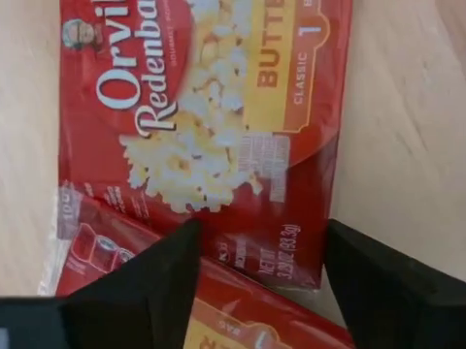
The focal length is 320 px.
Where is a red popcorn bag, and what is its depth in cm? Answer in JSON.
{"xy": [202, 79], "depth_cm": 9.9}
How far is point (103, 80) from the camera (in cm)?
10.7
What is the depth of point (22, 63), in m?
0.137
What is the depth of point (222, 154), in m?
0.100
